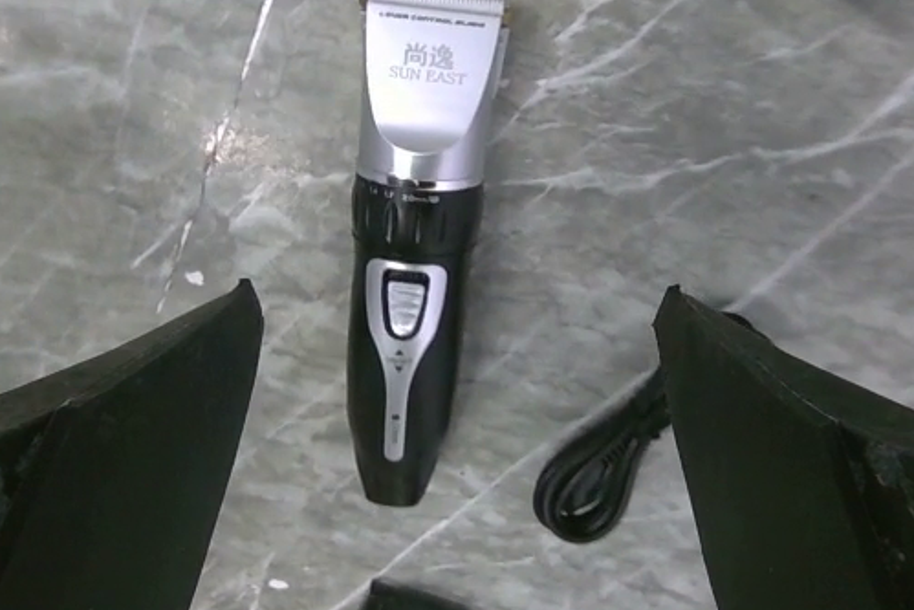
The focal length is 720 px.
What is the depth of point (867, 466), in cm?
6.8
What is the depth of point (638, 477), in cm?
28.6
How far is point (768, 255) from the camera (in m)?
0.256
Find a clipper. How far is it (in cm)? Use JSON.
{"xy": [436, 41], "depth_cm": 20.5}
